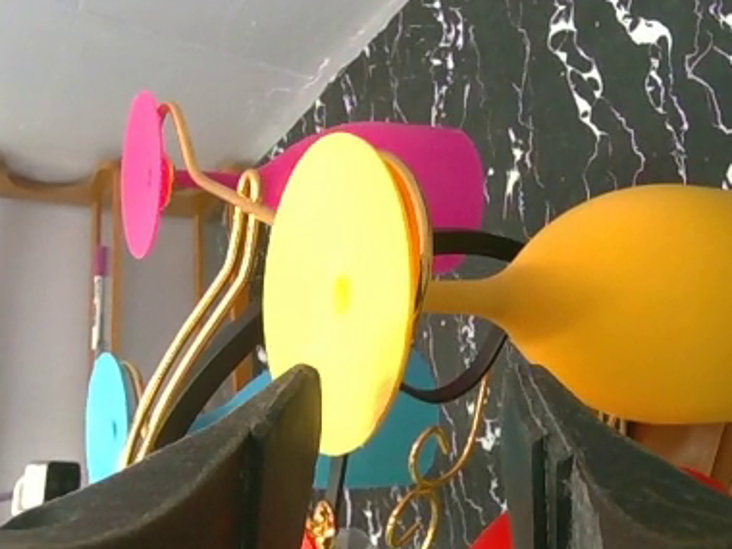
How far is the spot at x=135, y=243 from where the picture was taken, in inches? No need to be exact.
14 in
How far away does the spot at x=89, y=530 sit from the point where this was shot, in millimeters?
71 mm
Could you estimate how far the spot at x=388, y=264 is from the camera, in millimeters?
161 mm
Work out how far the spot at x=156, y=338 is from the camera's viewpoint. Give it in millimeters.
1059 mm
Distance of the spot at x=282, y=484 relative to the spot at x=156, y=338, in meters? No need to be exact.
0.98 m
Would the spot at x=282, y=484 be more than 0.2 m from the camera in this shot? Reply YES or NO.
NO
